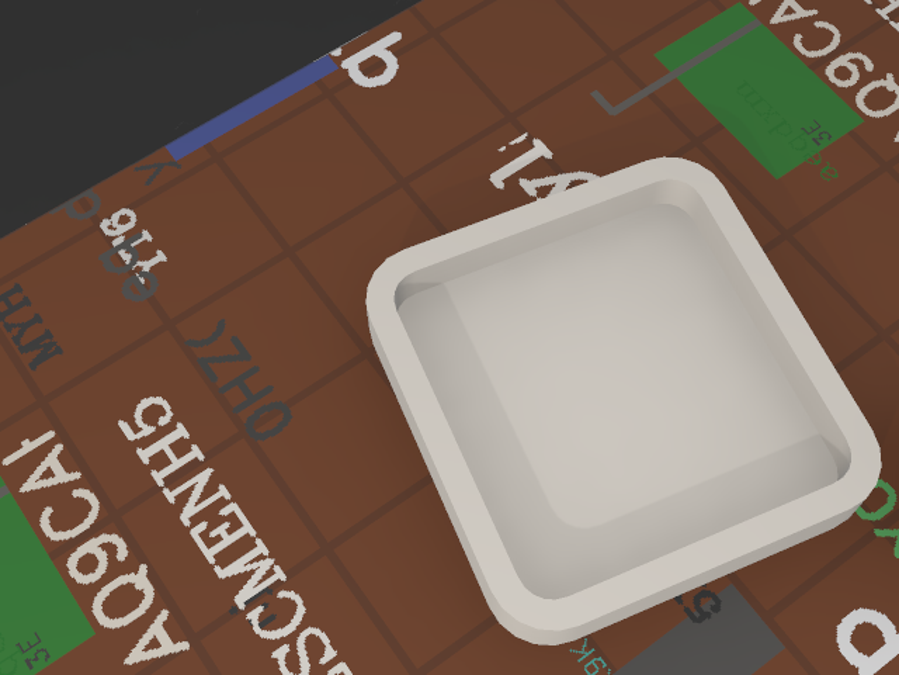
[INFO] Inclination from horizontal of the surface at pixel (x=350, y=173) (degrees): 0
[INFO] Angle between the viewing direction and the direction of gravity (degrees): 26
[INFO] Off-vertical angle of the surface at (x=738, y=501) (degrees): 90
